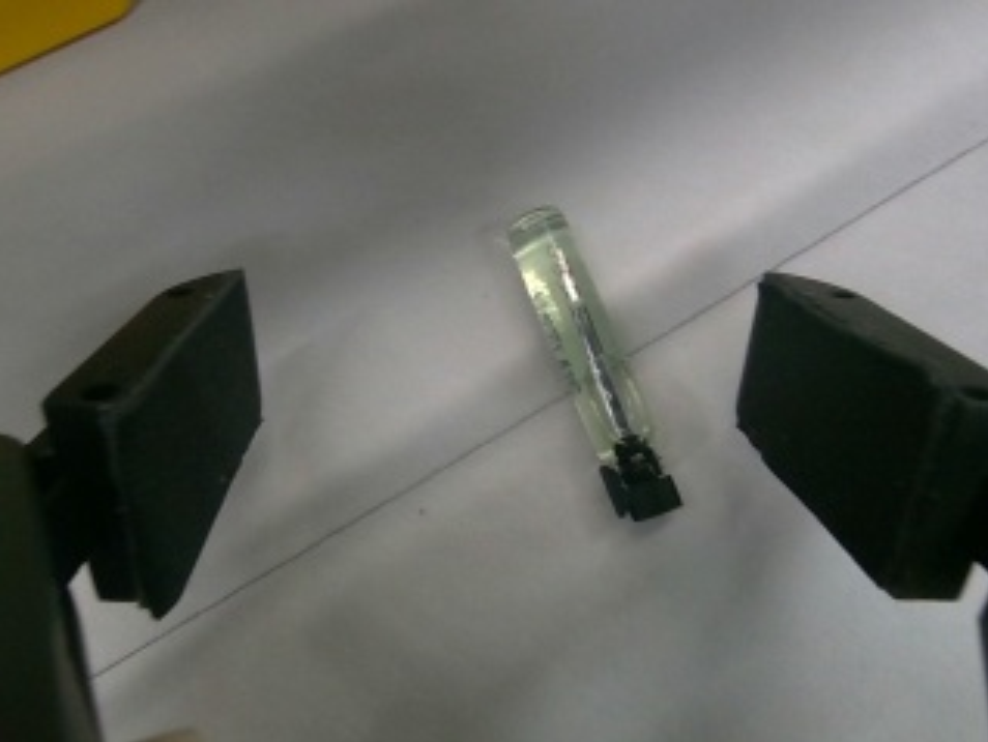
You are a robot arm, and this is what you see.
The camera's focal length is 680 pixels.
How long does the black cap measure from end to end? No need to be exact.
approximately 12 millimetres

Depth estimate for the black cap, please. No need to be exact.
approximately 101 millimetres

